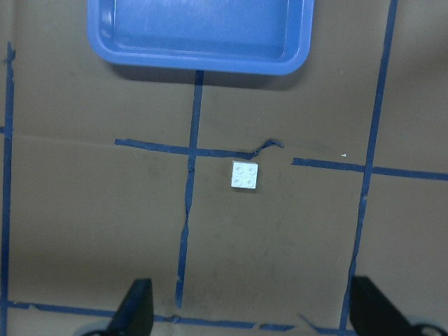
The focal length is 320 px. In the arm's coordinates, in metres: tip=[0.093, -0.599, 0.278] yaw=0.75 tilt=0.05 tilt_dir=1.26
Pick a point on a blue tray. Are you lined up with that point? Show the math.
Blue tray: pixel (250, 36)
Where the gripper would land: (226, 197)
Error right in the image ≈ 0.034 m
Error up in the image ≈ 0.209 m
Image right, in the arm's axes = (cos(yaw), sin(yaw)) = (cos(0.75), sin(0.75)) = (0.732, 0.682)
Image up, in the arm's axes = (-sin(yaw), cos(yaw)) = (-0.682, 0.732)
Move = error right * image right + error up * image up = 0.034 * (0.732, 0.682) + 0.209 * (-0.682, 0.732) = (-0.118, 0.176) m
Target = tip + move = (0.093, -0.599) + (-0.118, 0.176) = (-0.025, -0.423) m
Length of the move = sqrt((-0.118)^2 + 0.176^2) = 0.212 m
Lined up (within 0.02 m)? 0.212 >= 0.02, so no
